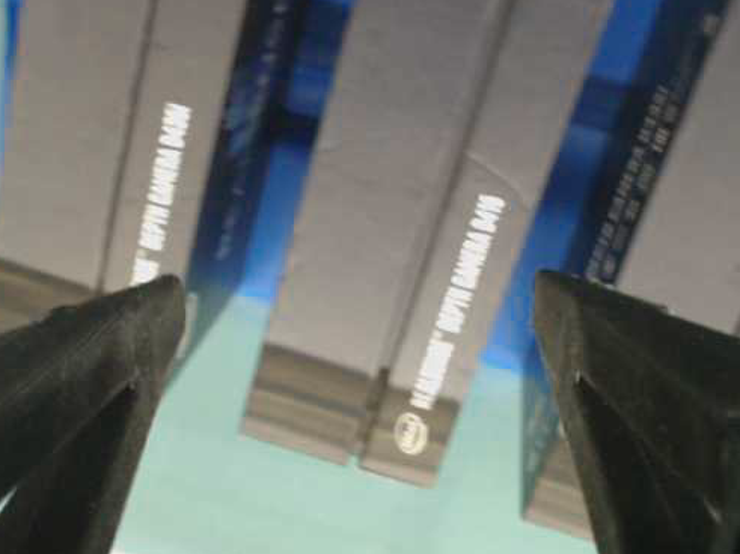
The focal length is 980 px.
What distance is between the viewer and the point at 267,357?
253 mm

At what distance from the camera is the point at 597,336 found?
13.0 centimetres

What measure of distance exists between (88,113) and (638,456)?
163 mm

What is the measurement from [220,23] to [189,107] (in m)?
0.022

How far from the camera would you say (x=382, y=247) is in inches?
9.38

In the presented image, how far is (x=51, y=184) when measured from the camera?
0.801ft

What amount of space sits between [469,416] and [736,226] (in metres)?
0.151

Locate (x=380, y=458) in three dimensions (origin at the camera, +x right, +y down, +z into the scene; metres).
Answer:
(0.003, 0.048, 0.259)

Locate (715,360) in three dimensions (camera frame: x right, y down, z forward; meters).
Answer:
(0.038, 0.009, 0.108)

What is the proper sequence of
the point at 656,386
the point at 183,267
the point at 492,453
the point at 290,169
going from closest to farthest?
the point at 656,386
the point at 183,267
the point at 290,169
the point at 492,453

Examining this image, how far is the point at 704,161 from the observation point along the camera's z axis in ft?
0.728

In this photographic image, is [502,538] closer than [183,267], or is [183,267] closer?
[183,267]

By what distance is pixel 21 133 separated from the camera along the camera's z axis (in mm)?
241

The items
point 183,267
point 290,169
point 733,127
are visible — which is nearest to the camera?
point 733,127

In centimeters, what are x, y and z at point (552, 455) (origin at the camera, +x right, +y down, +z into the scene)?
(4.7, 4.6, 25.4)

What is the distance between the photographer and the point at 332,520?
15.38 inches

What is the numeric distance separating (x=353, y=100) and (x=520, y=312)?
0.433 feet

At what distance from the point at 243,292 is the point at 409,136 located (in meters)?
0.138

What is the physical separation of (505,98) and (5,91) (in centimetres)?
16.9

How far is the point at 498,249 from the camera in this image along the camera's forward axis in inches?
9.25

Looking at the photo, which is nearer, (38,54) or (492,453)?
(38,54)

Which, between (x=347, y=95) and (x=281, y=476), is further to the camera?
(x=281, y=476)

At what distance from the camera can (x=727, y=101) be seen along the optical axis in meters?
0.217
